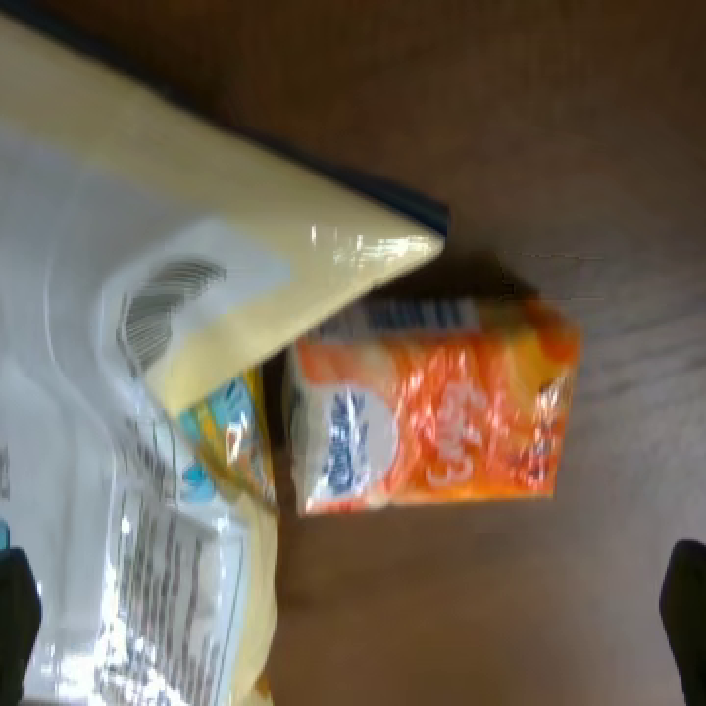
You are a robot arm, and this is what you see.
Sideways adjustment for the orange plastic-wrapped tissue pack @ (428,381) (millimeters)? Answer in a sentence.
The horizontal offset in the image from the tool tip to the orange plastic-wrapped tissue pack @ (428,381) is 19 mm right.
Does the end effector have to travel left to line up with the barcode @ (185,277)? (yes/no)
Yes
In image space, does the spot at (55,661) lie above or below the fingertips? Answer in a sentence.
In the picture, the spot at (55,661) is below the fingertips.
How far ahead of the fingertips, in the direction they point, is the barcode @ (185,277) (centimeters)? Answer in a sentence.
To be level with the barcode @ (185,277), the gripper must still advance 4 cm.
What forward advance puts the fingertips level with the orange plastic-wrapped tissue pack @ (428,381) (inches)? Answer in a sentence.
The orange plastic-wrapped tissue pack @ (428,381) lies ahead of the gripper tips, along the gripper axis, by 3 in.
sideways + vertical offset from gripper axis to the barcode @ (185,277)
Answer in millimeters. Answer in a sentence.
To line the gripper up with the barcode @ (185,277) in its own frame, it should move 29 mm left and 35 mm up.
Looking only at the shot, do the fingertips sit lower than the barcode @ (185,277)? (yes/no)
Yes.
